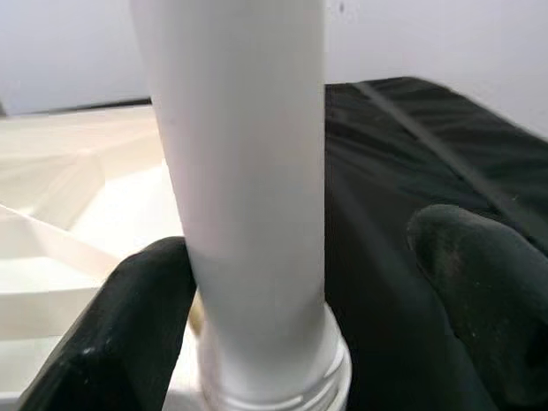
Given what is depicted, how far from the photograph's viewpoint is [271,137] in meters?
0.07

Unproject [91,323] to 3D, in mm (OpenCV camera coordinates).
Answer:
(-31, 20, 61)

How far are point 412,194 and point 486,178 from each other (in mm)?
84

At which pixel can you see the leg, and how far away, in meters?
(243, 171), 0.070 meters

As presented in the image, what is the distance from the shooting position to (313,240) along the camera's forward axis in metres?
0.09

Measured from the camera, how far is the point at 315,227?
85 millimetres

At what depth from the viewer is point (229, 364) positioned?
0.316ft

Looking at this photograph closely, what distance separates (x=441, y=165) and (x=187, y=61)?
0.999 ft

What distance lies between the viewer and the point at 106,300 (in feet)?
0.22

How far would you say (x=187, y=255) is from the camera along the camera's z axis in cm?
8.7

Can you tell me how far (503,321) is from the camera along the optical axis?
0.06 m

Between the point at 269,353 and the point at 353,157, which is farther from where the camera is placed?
the point at 353,157

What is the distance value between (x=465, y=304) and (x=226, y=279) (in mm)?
51

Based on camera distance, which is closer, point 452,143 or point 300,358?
point 300,358

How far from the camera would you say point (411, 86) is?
504 mm

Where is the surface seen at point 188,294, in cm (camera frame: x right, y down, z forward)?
(-2.0, 2.1, 8.3)

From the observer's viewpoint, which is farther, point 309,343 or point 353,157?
point 353,157

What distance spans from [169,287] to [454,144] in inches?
14.05
